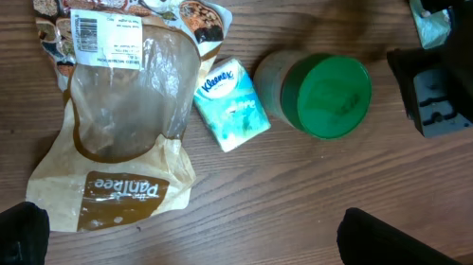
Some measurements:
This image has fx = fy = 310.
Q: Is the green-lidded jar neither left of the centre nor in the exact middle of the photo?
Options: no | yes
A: yes
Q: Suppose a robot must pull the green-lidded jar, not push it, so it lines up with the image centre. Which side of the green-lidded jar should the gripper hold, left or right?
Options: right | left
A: left
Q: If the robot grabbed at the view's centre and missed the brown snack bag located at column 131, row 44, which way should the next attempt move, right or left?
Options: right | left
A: left
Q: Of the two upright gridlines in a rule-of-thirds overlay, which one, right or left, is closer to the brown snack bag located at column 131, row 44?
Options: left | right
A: left
